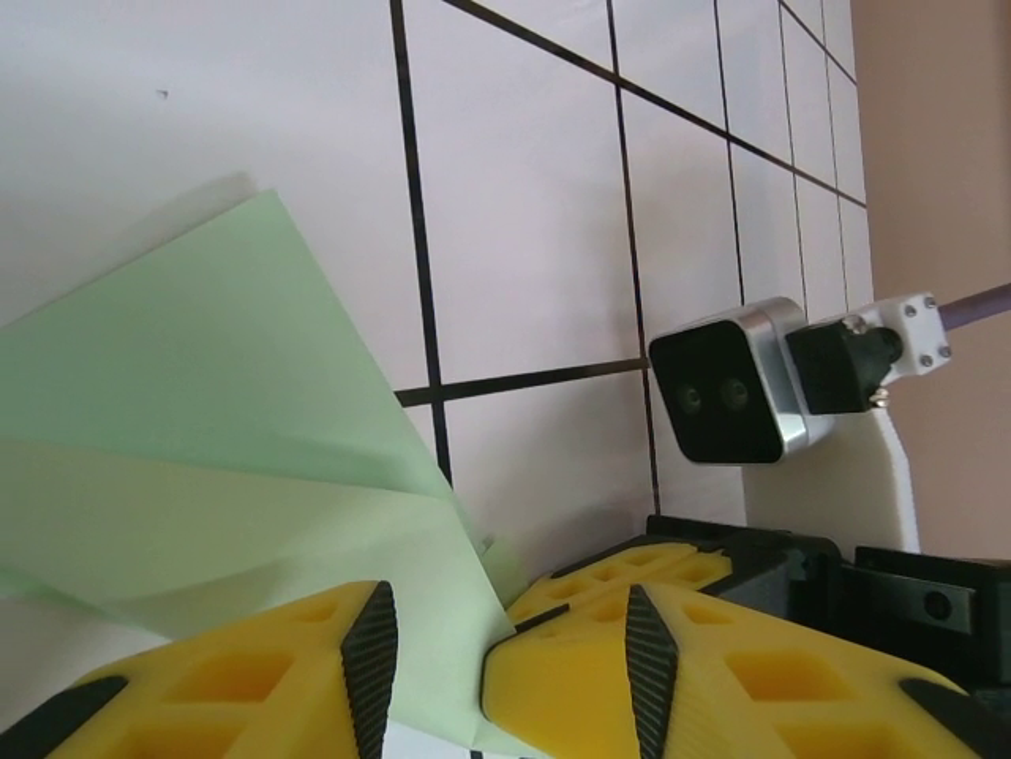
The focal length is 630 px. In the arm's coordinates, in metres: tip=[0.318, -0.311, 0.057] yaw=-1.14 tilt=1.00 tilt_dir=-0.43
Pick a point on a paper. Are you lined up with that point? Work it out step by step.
Paper: at (239, 411)
Going straight down, the gripper lands at: (327, 572)
Error right in the image ≈ -0.020 m
Error up in the image ≈ 0.031 m
Image right, in the arm's axes = (cos(yaw), sin(yaw)) = (cos(-1.14), sin(-1.14)) = (0.418, -0.909)
Image up, in the arm's axes = (-sin(yaw), cos(yaw)) = (0.909, 0.418)
Move = error right * image right + error up * image up = -0.020 * (0.418, -0.909) + 0.031 * (0.909, 0.418) = (0.020, 0.031) m
New position = tip + move = (0.318, -0.311) + (0.020, 0.031) = (0.338, -0.280) m
Distance to move = sqrt(0.020^2 + 0.031^2) = 0.037 m
Lined up (within 0.02 m)? 0.037 >= 0.02, so no
